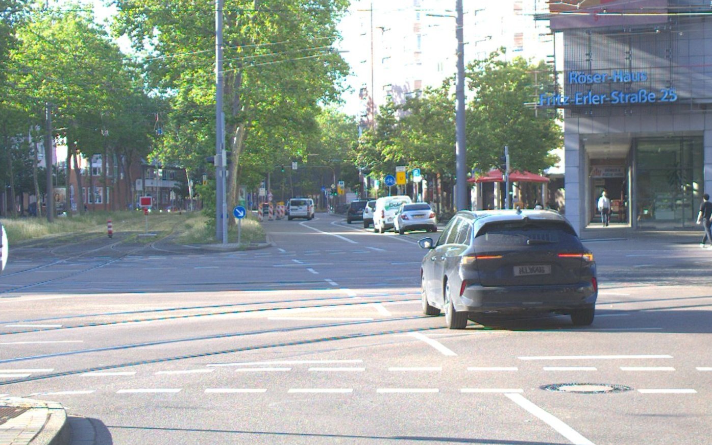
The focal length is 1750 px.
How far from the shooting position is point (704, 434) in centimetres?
1169

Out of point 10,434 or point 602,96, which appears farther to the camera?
point 602,96

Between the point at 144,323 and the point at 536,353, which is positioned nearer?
the point at 536,353

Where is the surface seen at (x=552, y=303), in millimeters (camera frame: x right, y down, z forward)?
(2237, 921, 19894)

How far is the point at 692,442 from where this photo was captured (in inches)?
446

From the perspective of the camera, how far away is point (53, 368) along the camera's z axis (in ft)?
55.2

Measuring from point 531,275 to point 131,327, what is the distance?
512 cm

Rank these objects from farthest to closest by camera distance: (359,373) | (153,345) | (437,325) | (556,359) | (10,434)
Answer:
1. (437,325)
2. (153,345)
3. (556,359)
4. (359,373)
5. (10,434)

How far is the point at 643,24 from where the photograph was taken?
62304 mm

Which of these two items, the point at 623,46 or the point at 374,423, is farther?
the point at 623,46

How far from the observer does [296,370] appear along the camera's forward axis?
52.8 feet

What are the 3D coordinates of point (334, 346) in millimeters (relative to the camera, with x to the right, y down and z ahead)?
(-240, 1346, 19161)

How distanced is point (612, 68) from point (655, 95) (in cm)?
191

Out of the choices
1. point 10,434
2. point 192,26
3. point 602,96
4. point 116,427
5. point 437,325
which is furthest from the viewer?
point 192,26

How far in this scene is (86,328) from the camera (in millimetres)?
21795

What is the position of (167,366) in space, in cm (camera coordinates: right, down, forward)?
(-182, 139, 1692)

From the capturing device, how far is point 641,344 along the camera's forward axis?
1858 centimetres

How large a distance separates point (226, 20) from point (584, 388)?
5467cm

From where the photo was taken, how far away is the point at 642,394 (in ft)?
46.3

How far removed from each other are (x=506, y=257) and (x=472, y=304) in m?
0.89

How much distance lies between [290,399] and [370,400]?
636mm

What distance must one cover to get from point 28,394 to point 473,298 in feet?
23.4

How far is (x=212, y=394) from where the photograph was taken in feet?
46.0
